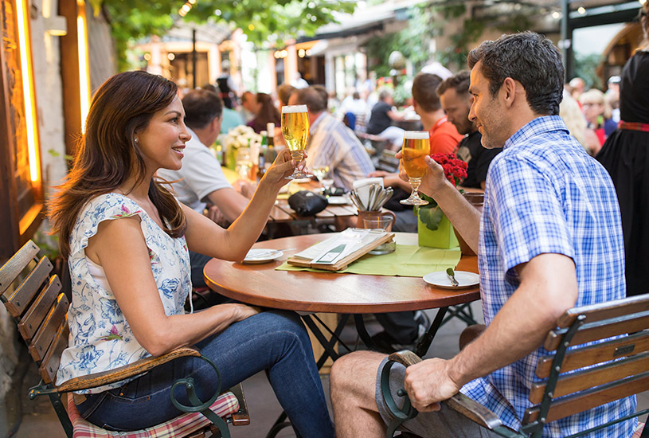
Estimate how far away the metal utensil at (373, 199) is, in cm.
259.6
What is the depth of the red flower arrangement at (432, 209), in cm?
245.7
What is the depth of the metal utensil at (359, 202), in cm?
261.7
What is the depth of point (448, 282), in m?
2.04
